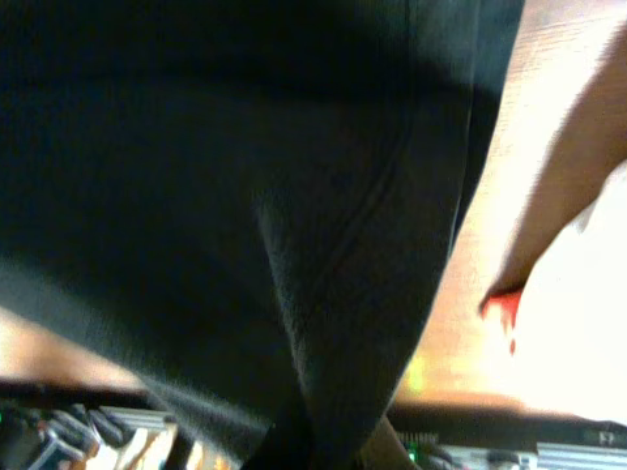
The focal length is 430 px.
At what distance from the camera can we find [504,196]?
0.20 m

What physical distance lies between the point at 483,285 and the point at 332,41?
15.9 centimetres

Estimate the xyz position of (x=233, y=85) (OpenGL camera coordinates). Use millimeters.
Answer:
(-34, 63, -181)

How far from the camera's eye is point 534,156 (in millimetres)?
177

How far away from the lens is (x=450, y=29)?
0.15 m

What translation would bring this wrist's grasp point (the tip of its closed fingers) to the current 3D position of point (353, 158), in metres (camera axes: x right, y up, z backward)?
(0.013, 0.065, -0.075)

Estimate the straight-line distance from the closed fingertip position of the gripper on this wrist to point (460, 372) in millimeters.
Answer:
252

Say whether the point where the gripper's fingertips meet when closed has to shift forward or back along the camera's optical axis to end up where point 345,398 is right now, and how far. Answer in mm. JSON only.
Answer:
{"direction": "back", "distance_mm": 19}

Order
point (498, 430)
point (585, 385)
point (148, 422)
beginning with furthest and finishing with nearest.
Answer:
point (148, 422)
point (498, 430)
point (585, 385)

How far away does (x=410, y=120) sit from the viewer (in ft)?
0.54

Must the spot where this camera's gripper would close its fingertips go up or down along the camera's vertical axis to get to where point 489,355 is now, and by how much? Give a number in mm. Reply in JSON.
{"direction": "down", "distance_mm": 49}

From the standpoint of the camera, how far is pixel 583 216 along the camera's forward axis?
0.613 ft

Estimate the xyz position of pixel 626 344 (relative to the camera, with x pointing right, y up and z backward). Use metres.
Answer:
(0.161, -0.056, -0.210)

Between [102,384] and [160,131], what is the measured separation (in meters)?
0.40

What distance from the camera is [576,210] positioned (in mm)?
192

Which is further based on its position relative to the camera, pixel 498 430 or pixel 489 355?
pixel 498 430

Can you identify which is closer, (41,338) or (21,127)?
(21,127)

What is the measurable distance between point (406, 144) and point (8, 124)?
0.20m

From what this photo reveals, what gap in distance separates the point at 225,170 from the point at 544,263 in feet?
0.53

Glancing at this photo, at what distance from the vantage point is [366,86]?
0.17m

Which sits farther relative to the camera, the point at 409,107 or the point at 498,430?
the point at 498,430

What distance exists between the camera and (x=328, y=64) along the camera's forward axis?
0.539ft

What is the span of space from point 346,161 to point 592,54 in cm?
9.6

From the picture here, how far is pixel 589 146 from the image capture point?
0.17m

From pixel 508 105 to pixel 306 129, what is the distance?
0.269ft

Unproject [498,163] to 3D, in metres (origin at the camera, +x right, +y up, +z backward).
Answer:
(0.082, 0.031, -0.184)

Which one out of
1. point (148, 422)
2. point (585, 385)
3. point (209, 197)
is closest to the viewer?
point (209, 197)
